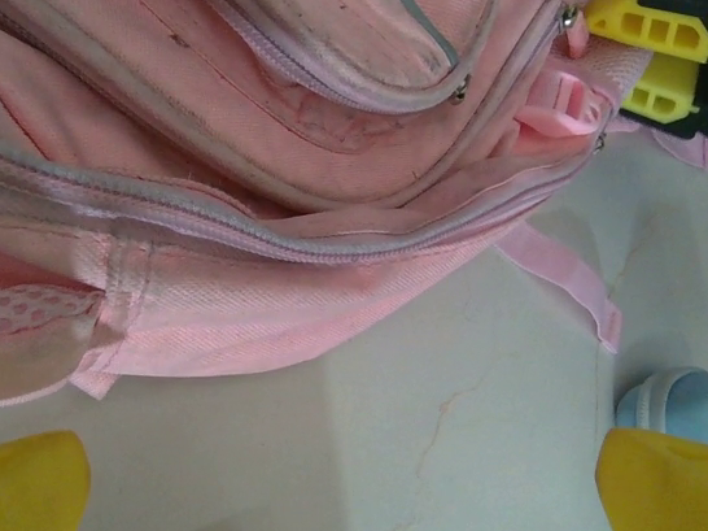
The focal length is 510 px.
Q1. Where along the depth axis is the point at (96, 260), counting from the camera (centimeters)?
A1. 10.0 centimeters

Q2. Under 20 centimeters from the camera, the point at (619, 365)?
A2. no

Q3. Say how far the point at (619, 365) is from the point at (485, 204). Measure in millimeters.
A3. 182 millimeters

